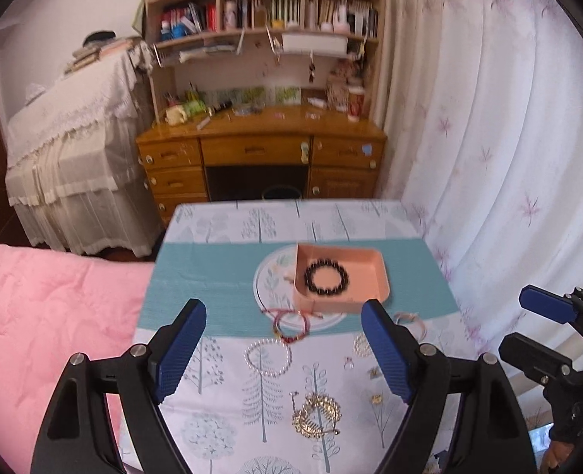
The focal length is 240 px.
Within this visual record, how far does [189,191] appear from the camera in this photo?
1.135m

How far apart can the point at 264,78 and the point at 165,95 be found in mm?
604

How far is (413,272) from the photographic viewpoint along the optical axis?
0.507 metres

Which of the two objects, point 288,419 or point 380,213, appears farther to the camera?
point 380,213

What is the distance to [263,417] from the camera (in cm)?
29.0

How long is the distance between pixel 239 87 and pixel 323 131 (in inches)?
28.13

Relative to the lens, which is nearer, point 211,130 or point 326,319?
point 326,319

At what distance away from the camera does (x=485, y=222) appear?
454mm

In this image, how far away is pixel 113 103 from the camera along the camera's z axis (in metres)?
0.794

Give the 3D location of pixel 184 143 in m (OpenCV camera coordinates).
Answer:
(-0.484, -0.428, 0.950)

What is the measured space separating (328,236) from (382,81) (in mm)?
926

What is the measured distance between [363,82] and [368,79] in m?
0.069

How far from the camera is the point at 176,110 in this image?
965mm

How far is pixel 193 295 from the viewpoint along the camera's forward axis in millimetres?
443

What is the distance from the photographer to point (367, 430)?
27.1 cm

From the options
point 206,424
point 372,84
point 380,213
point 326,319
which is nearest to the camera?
point 206,424

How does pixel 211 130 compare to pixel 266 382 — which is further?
pixel 211 130

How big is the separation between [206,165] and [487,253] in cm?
113.6

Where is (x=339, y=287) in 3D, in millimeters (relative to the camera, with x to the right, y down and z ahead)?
(97, 102, 468)

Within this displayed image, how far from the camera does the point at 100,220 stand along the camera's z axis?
108.5 cm

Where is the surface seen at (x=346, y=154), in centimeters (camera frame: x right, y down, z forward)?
(25.3, -37.7, 103.2)

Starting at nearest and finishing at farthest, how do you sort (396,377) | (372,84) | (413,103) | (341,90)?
(396,377)
(413,103)
(372,84)
(341,90)

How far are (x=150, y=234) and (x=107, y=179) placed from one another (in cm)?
44.9
